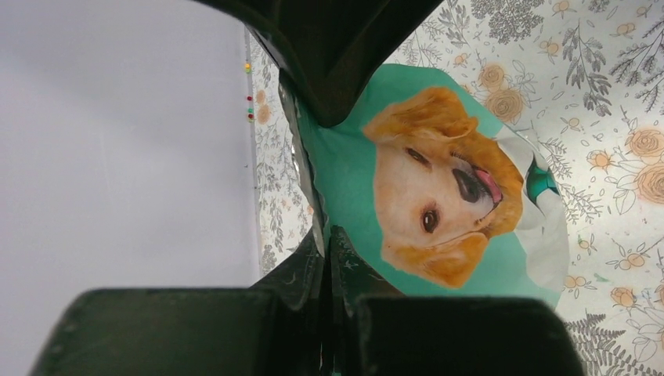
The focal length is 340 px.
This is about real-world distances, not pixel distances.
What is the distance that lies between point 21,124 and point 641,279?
2.420 feet

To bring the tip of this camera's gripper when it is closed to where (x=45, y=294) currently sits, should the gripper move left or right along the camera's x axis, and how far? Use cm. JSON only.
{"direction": "left", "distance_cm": 36.7}

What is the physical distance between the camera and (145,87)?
22.55 inches

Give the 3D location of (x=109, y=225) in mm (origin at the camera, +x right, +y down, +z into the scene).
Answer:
(-333, 51, 495)

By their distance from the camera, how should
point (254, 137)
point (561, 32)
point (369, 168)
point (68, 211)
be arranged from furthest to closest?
point (254, 137) > point (68, 211) > point (561, 32) > point (369, 168)

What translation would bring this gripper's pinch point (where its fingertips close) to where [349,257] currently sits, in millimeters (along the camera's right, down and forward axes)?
(7, 2, -45)

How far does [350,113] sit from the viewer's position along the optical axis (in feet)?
0.52

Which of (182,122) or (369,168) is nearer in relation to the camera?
(369,168)

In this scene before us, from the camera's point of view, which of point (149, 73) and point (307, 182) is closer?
point (307, 182)

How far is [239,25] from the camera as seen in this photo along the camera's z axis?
76.8cm

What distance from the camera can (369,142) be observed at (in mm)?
164

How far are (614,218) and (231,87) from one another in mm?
681

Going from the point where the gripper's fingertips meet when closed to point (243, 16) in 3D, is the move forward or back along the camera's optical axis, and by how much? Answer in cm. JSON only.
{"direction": "back", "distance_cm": 8.2}

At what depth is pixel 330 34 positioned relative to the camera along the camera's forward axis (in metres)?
0.10

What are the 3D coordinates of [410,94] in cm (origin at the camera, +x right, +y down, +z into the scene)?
(4.0, -5.1, 17.6)

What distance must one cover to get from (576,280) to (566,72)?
9.01 inches

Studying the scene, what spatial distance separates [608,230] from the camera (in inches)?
13.47

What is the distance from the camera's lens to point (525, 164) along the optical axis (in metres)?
0.21

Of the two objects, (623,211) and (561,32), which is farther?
(561,32)

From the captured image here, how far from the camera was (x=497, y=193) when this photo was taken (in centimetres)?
19.7

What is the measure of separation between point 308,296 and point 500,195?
0.16 m

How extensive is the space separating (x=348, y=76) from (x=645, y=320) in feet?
1.29

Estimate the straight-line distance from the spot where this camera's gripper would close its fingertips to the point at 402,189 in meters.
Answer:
0.04

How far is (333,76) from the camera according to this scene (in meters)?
0.12

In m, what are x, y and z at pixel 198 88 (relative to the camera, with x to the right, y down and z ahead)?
(-0.265, -0.201, 0.656)

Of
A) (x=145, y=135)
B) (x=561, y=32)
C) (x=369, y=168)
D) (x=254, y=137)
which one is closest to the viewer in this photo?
(x=369, y=168)

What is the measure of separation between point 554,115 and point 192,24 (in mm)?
656
